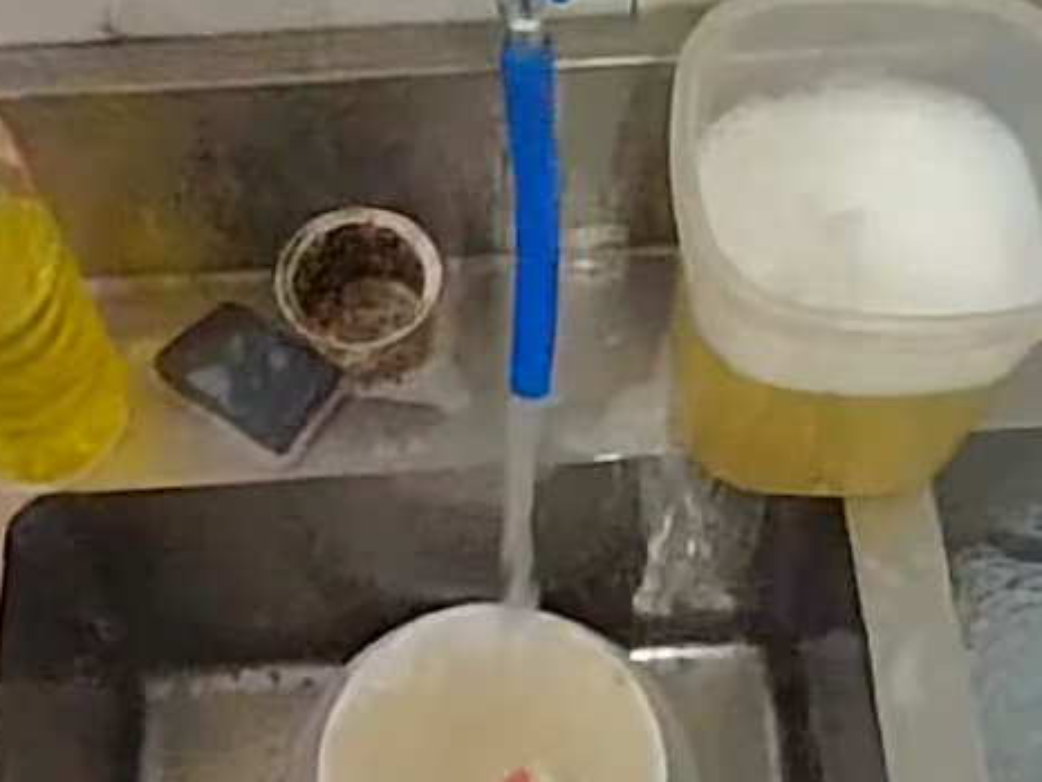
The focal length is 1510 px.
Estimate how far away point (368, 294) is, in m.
0.70
